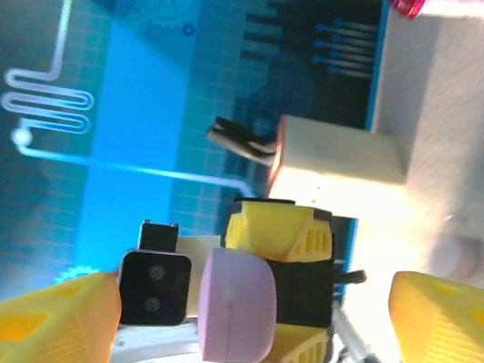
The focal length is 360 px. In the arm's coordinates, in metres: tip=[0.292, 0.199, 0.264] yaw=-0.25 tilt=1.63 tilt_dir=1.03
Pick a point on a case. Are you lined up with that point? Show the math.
Case: pixel (237, 305)
Going straight down, the gripper lands: right of the image
Offset right in the image ≈ -0.019 m
Offset up in the image ≈ 0.022 m
Image right, in the arm's axes = (cos(yaw), sin(yaw)) = (cos(-0.25), sin(-0.25)) = (0.969, -0.247)
Image up, in the arm's axes = (-sin(yaw), cos(yaw)) = (0.247, 0.969)
Move = offset right × image right + offset up × image up = -0.019 × (0.969, -0.247) + 0.022 × (0.247, 0.969) = (-0.013, 0.026) m
Target = tip + move = (0.292, 0.199) + (-0.013, 0.026) = (0.279, 0.225) m
Length of the move = √((-0.013)² + 0.026²) = 0.029 m
Lined up (within 0.02 m)? 0.029 ≥ 0.02, so no
